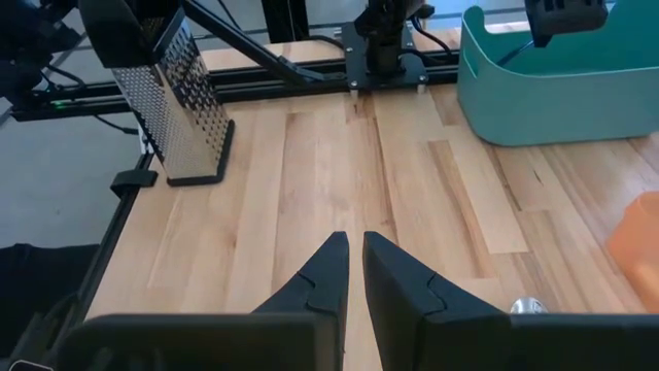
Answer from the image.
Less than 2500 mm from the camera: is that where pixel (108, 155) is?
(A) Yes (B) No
(A)
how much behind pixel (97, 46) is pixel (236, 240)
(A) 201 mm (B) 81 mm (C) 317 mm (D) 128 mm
(B)
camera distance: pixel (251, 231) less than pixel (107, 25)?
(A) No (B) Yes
(A)
